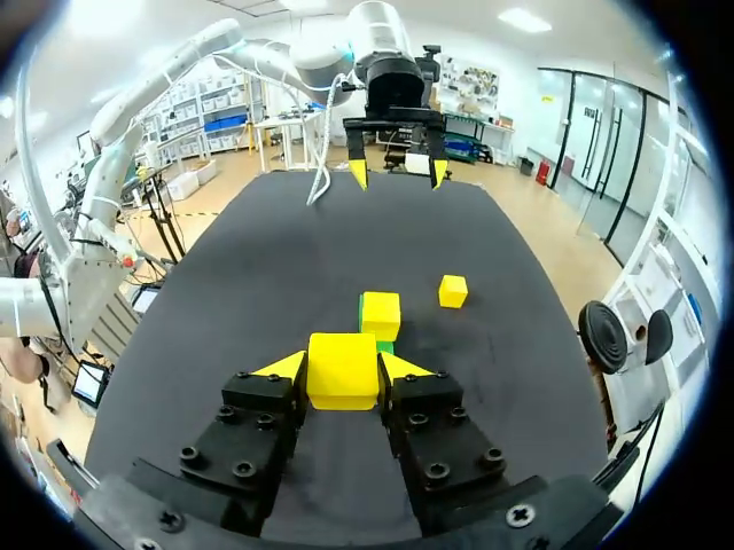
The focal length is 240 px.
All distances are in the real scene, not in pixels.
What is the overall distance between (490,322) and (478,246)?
6.84 inches

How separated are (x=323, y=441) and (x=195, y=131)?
381.2 cm

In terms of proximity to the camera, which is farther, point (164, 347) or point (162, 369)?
point (164, 347)

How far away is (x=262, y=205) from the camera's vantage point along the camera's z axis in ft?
1.668

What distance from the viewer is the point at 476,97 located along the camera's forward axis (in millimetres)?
3142

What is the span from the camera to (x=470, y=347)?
0.253 metres

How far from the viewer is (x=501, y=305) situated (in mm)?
300

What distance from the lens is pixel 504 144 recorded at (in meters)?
3.582

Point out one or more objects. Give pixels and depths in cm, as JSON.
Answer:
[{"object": "held yellow cube", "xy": [343, 369], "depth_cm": 9.0}]

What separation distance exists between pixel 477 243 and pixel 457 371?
27.0 cm

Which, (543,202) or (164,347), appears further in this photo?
(543,202)

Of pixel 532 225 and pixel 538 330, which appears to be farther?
pixel 532 225

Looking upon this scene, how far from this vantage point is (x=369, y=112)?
0.902ft

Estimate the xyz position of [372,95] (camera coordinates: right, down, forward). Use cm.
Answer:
(2.6, -21.0, 24.4)

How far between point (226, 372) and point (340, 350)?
202 millimetres

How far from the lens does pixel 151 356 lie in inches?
8.76

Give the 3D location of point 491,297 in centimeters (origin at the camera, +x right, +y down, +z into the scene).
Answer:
(20.5, 4.5, 31.2)

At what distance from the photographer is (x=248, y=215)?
47.3 cm
